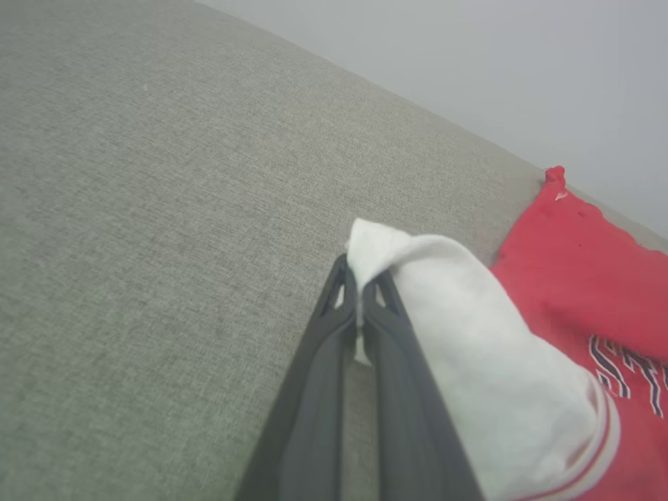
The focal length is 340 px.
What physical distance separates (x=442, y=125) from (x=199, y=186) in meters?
0.291

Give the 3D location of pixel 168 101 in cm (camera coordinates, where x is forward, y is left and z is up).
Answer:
(23.0, 10.8, 9.8)

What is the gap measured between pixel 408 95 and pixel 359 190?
0.449m

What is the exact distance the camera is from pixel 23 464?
110mm

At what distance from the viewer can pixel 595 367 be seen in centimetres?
19.1

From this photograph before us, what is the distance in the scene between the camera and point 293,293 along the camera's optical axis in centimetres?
16.7

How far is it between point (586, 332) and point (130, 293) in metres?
0.255

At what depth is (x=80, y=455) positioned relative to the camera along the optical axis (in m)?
0.115

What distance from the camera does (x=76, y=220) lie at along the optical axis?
0.520ft

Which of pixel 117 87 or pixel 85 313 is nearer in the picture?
pixel 85 313

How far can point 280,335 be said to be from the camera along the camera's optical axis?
154mm

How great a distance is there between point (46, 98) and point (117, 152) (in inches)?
2.41

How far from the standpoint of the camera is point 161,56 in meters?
0.269

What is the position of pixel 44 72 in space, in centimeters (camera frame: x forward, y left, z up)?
(21.6, 17.9, 11.1)

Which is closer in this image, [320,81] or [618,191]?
[320,81]

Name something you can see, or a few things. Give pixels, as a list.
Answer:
- white sleeve (484, 348)

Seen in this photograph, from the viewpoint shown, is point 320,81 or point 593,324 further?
point 320,81

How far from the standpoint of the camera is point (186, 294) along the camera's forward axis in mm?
152
